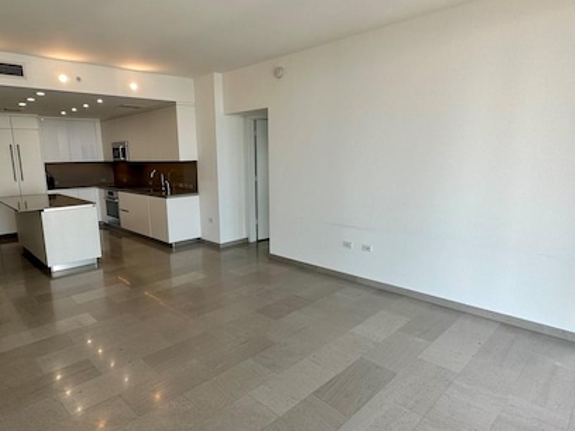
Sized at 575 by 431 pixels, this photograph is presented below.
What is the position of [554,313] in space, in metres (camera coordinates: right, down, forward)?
(2.15, 0.80, 3.10)

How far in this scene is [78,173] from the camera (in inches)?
310

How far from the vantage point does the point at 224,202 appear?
5778 millimetres

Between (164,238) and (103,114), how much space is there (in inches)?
121

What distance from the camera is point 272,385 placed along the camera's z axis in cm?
238

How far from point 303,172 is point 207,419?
3.21 metres

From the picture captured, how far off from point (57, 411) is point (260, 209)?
4.45 m

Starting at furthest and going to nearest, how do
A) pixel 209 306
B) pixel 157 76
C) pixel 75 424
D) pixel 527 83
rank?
pixel 157 76 → pixel 209 306 → pixel 527 83 → pixel 75 424

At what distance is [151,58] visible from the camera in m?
4.42

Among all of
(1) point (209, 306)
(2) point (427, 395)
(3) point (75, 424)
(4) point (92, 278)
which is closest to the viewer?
(3) point (75, 424)

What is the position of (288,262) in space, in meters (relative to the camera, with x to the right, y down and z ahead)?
(-0.02, 0.67, 5.07)

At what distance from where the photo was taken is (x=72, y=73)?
435 cm

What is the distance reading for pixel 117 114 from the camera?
693 centimetres

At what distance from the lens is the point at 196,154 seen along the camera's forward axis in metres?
5.99

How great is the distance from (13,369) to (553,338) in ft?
13.7

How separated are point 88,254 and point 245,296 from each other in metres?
2.53

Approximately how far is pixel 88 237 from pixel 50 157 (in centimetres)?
377

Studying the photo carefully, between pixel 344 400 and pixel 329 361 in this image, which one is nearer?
pixel 344 400

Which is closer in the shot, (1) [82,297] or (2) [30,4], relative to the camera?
(2) [30,4]

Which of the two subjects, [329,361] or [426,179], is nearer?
[329,361]

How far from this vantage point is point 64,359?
2566 millimetres

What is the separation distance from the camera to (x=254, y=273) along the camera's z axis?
182 inches

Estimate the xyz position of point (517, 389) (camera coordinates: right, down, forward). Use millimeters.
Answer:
(1478, 1134, 2444)
